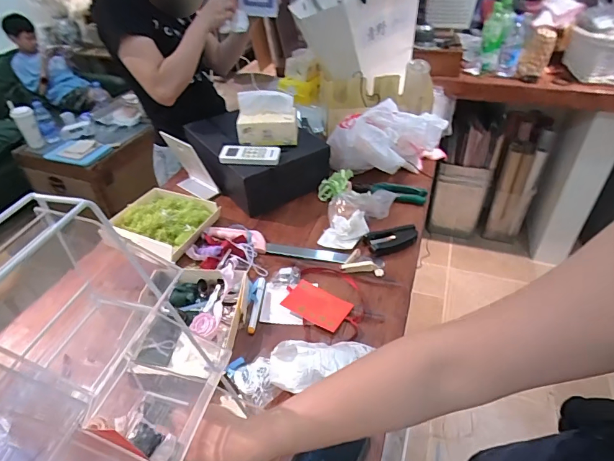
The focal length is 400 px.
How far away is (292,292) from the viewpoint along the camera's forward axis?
2.501ft

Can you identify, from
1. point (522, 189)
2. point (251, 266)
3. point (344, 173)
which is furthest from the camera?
point (522, 189)

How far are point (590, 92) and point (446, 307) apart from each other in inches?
38.39

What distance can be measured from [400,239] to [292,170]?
296 millimetres

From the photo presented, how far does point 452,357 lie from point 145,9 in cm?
110.8

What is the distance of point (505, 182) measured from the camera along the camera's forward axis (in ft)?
6.181

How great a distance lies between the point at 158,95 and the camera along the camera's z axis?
103.4 centimetres

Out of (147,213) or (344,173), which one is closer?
(147,213)

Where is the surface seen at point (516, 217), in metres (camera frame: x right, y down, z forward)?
(1.042, -0.066, 1.995)

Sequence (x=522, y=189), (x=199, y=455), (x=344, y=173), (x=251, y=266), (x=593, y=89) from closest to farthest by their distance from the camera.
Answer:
(x=199, y=455)
(x=251, y=266)
(x=344, y=173)
(x=593, y=89)
(x=522, y=189)

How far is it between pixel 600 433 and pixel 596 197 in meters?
1.581

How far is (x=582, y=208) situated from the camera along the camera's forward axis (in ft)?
5.653

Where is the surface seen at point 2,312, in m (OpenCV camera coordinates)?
(-1.278, 0.345, 1.684)

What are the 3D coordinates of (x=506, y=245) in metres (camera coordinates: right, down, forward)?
(1.041, 0.079, 2.091)

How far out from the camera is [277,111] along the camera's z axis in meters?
1.004

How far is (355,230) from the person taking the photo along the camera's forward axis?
87.9cm

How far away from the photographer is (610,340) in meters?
0.262

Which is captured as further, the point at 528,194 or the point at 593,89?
the point at 528,194

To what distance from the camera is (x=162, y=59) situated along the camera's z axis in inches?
39.68

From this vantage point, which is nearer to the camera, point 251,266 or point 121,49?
point 251,266

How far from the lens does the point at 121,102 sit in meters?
2.305

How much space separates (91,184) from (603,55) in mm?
2060

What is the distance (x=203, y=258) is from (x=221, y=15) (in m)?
0.677
